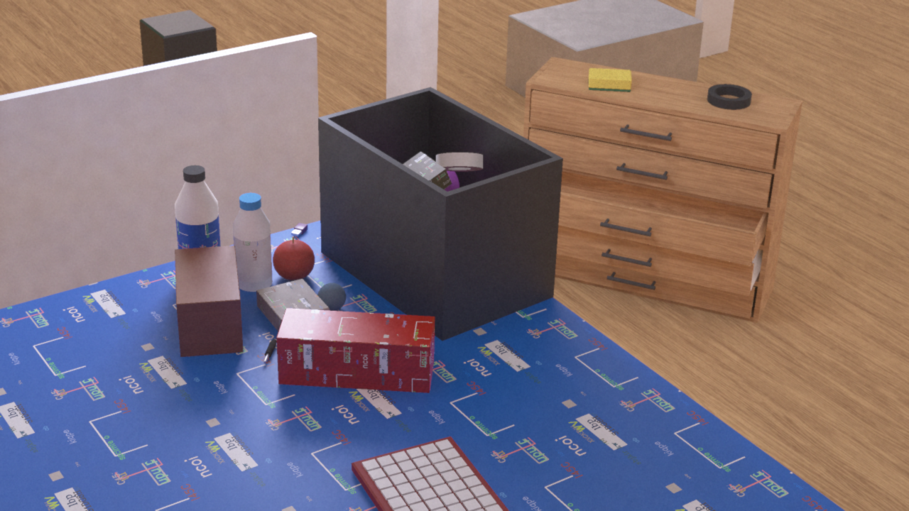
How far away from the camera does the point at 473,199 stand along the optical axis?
6.181ft

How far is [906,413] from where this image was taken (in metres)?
3.419

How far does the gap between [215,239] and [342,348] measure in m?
0.321

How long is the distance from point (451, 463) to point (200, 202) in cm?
56.1

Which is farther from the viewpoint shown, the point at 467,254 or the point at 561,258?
the point at 561,258

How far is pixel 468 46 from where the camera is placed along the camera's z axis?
213.47 inches

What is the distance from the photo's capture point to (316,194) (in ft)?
8.691

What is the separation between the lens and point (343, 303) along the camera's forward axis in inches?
79.01

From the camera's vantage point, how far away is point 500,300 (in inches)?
78.70

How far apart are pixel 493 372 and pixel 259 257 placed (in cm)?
38.5

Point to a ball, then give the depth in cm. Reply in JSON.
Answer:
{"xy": [332, 296], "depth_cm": 199.4}

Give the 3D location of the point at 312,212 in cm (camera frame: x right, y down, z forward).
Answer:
(-26.2, -7.9, 266.2)

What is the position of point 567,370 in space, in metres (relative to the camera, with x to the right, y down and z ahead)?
(0.148, 0.151, 1.906)

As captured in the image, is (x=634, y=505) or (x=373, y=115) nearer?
(x=634, y=505)

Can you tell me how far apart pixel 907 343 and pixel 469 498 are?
2342mm

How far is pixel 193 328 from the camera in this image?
6.202 ft

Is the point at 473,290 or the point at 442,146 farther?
the point at 442,146

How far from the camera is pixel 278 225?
8.629 feet
